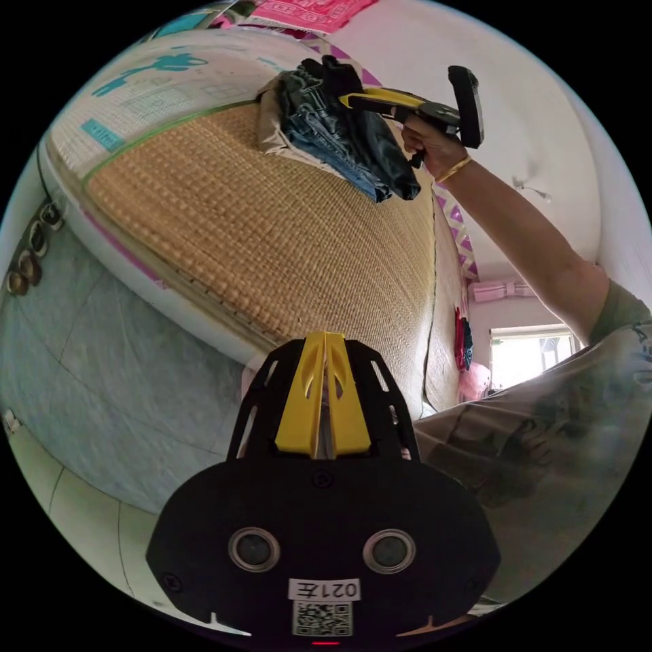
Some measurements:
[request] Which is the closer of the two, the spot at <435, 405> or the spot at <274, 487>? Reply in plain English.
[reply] The nearer one is the spot at <274, 487>.
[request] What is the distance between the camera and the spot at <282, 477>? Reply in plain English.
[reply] About 4.7 cm from the camera.
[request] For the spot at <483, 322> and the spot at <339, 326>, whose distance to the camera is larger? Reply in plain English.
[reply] The more distant is the spot at <483, 322>.
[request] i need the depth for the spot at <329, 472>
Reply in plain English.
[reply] It's 4.9 cm away.
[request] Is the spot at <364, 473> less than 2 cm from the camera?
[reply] nope
